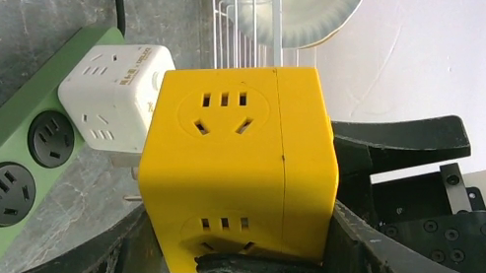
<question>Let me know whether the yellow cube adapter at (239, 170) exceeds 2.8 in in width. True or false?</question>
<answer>false</answer>
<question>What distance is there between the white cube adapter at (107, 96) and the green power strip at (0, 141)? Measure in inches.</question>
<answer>Roughly 2.5 in.</answer>
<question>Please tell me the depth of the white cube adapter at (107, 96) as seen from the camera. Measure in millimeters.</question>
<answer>I'd say 232 mm.</answer>
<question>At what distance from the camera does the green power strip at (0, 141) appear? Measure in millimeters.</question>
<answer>The camera is 215 mm from the green power strip at (0, 141).</answer>
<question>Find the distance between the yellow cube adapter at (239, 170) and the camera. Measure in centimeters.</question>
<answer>Maybe 11.1 cm.</answer>
